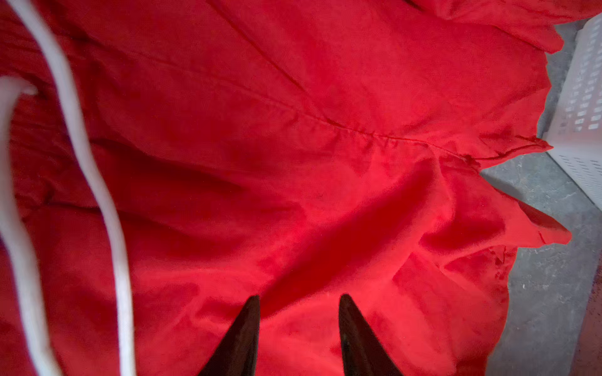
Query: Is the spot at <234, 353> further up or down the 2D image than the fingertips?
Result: down
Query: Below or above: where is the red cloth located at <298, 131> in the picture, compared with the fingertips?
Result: above
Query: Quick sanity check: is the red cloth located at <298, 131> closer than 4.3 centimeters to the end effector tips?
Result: no
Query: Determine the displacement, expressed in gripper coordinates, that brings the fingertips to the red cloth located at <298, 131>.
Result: right by 0.1 centimeters / up by 5.3 centimeters / forward by 9.1 centimeters
